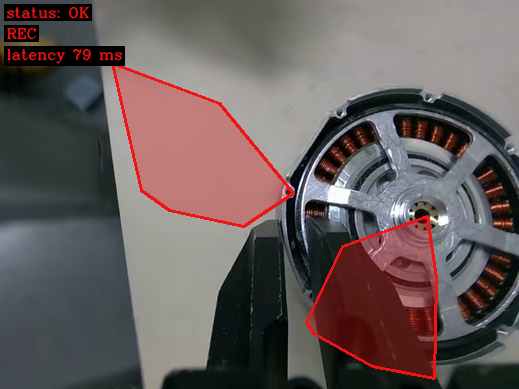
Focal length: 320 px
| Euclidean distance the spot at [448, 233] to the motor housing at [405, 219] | 16 mm |
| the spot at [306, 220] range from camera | 110 mm |
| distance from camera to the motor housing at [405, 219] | 110 mm |
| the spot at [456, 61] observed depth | 137 mm |
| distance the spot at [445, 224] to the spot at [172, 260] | 98 mm |
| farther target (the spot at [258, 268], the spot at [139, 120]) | the spot at [139, 120] |
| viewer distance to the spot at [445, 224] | 110 mm |
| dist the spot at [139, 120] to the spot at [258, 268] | 86 mm |
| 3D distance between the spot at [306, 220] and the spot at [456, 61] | 100 mm |
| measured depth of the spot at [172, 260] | 117 mm |
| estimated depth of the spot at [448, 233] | 110 mm |
